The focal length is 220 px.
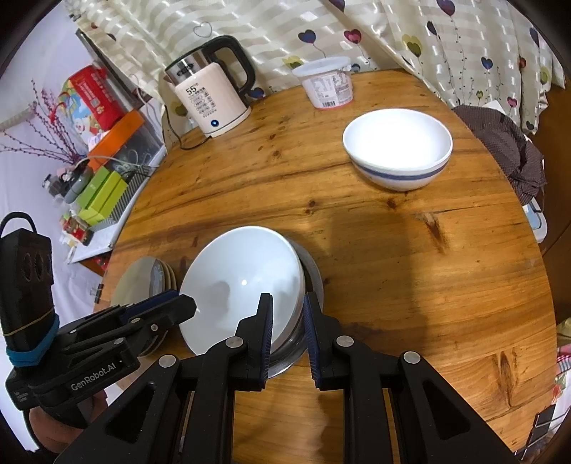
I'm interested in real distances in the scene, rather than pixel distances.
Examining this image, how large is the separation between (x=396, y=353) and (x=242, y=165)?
35.0 centimetres

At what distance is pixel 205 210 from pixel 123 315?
0.222 m

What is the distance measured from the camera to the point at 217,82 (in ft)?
1.296

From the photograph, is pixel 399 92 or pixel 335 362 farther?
pixel 399 92

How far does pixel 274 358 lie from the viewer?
0.432 feet

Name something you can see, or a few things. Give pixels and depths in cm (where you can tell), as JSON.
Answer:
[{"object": "white bowl", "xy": [243, 278], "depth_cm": 18.6}, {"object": "steel bowl", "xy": [314, 278], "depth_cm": 15.8}, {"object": "blue band", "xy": [401, 176]}, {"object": "electric kettle", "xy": [211, 96], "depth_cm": 41.1}, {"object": "dark cloth", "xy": [507, 143]}, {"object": "lidded white tub", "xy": [327, 84], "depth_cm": 31.2}]

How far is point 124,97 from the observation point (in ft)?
1.775

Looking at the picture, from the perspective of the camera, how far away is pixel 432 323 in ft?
0.450

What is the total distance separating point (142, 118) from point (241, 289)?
2.765ft

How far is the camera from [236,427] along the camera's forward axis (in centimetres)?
14.6

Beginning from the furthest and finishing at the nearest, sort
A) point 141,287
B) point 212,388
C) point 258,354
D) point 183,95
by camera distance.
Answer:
point 183,95 → point 141,287 → point 258,354 → point 212,388

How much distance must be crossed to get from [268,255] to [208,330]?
80 mm

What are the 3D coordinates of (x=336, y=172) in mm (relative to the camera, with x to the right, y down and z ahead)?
(65, -89, 264)

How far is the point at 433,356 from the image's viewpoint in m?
0.124

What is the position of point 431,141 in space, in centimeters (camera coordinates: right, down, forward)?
(15.5, -10.6, 17.6)

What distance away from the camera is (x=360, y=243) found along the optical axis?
20.1cm

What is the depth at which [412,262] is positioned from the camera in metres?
0.170

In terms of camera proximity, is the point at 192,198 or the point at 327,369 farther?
the point at 192,198
